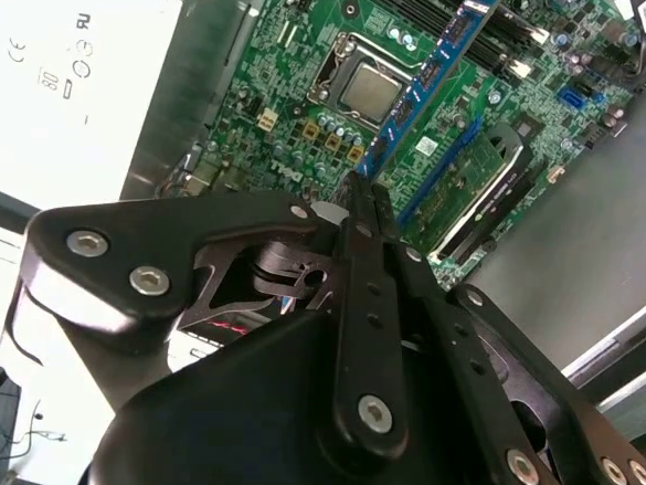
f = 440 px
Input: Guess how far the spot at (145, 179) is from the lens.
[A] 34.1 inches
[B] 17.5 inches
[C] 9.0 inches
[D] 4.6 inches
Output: [C] 9.0 inches
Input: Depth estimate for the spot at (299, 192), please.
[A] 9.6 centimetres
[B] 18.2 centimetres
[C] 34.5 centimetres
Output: [C] 34.5 centimetres
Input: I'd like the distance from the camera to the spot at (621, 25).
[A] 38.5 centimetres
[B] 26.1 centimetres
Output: [B] 26.1 centimetres
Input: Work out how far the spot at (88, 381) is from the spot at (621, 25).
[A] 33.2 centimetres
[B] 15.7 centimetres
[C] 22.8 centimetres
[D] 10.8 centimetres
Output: [A] 33.2 centimetres
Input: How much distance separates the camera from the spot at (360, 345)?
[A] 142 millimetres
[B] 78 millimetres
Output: [B] 78 millimetres
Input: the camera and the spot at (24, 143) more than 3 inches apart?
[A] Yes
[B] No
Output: [A] Yes
